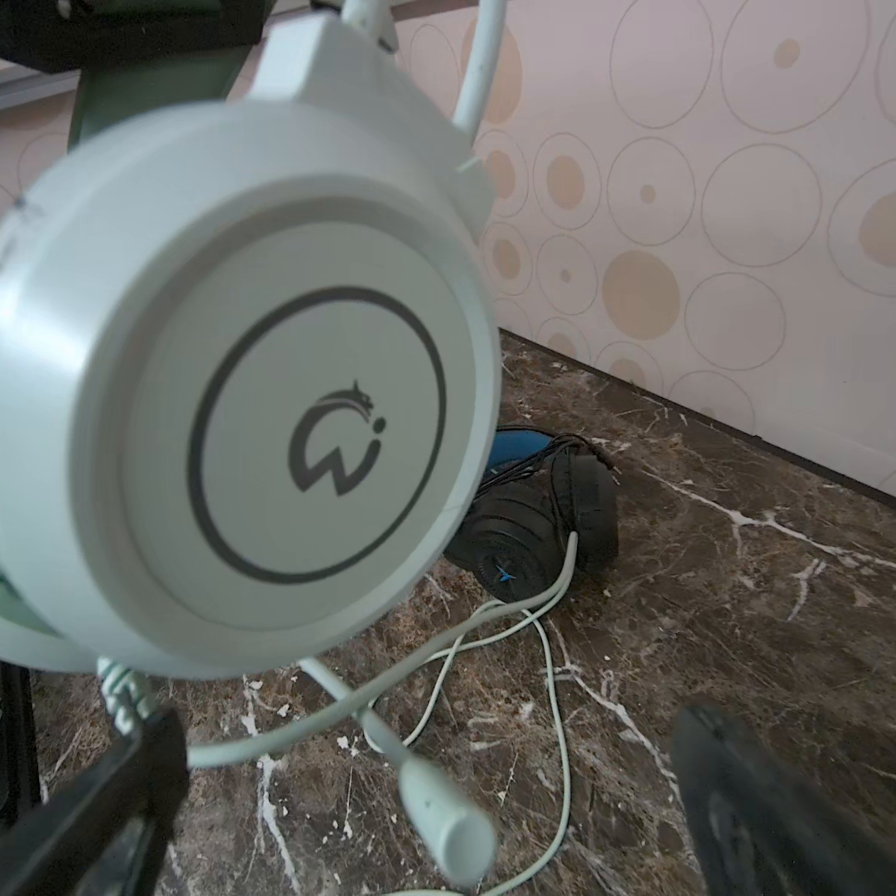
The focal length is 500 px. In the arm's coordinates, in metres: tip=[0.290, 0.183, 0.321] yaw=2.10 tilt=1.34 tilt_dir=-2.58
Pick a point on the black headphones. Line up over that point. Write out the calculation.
Black headphones: at (546, 493)
Going straight down, the gripper lands: below the picture
Error right in the picture ≈ 0.066 m
Error up in the picture ≈ 0.268 m
Picture right, in the arm's axes = (cos(yaw), sin(yaw)) = (cos(2.10), sin(2.10)) = (-0.505, 0.863)
Picture up, in the arm's axes = (-sin(yaw), cos(yaw)) = (-0.863, -0.505)
Move = error right × picture right + error up × picture up = 0.066 × (-0.505, 0.863) + 0.268 × (-0.863, -0.505) = (-0.265, -0.078) m
New position = tip + move = (0.290, 0.183) + (-0.265, -0.078) = (0.025, 0.105) m
Length of the move = √((-0.265)² + (-0.078)²) = 0.276 m
Lined up before the move (within 0.02 m)? 0.276 ≥ 0.02, so no
